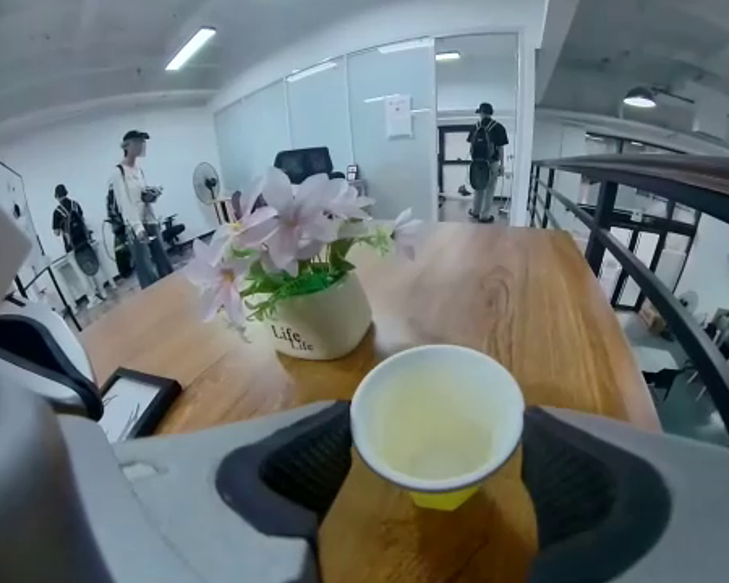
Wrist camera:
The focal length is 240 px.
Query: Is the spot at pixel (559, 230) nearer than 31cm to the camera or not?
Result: No.
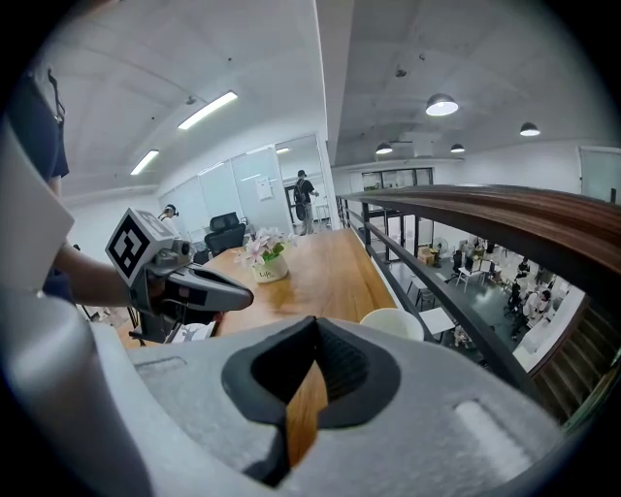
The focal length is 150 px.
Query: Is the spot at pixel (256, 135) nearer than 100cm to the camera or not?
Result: No.
